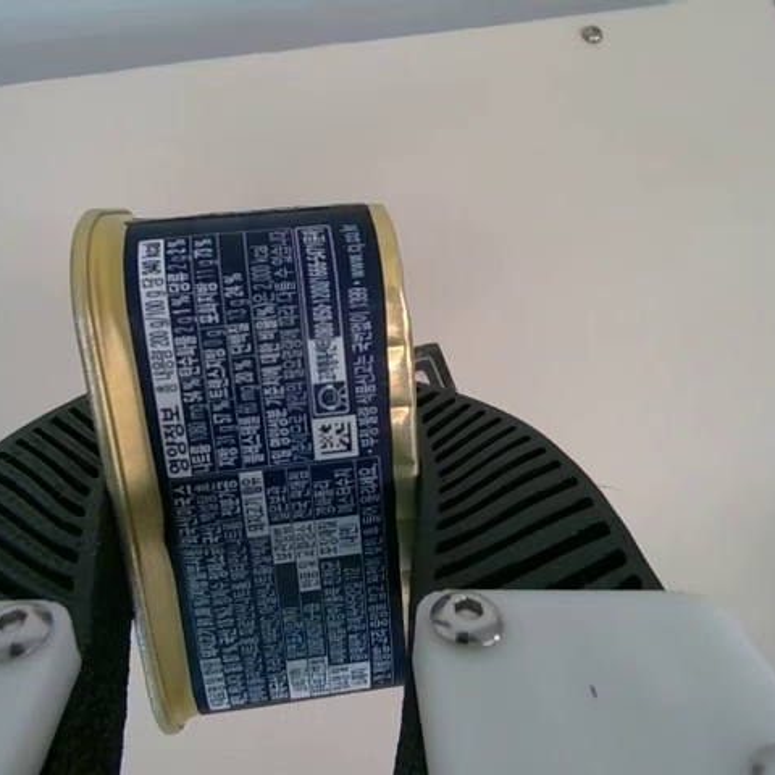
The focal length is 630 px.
Operator: Hey, how wide's the can seen at x=246, y=338 (millimetres)? A rough figure will do.
Robot: 47
Operator: Let me know the depth of the can seen at x=246, y=338. Measure in millimetres. A rough figure will do.
Robot: 93
Operator: Actual length of the can seen at x=246, y=338, please. Measure in millimetres. A rough figure will do.
Robot: 80
